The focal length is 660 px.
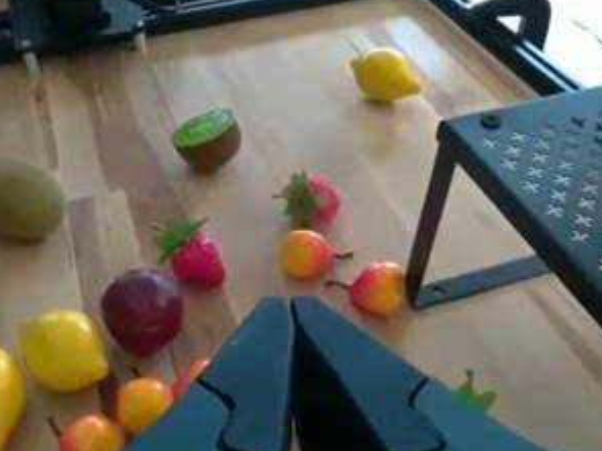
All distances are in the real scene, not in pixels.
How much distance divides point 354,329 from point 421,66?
0.558m

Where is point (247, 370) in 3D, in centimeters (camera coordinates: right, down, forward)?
(-0.6, 1.7, 7.7)

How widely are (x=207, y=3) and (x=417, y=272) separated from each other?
0.409 meters

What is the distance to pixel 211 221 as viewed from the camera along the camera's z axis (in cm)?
46.5

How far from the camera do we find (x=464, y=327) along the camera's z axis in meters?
0.407

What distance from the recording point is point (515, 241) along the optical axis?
45.9 cm

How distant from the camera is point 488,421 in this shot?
0.223ft

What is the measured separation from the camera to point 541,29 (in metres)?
0.659

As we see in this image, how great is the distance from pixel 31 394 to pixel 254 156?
0.246 meters

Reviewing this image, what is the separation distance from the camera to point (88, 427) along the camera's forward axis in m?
0.321

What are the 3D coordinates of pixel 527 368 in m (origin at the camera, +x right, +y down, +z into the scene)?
(0.126, 0.080, 0.388)

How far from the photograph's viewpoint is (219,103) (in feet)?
1.867

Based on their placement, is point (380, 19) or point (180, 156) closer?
point (180, 156)

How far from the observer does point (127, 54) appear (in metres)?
0.626

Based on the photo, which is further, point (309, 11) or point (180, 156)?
point (309, 11)

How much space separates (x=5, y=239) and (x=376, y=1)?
1.522 ft

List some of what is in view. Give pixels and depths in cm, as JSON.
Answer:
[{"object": "fruit", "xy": [141, 309], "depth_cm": 36.3}]

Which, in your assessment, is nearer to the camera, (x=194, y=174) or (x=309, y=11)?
(x=194, y=174)
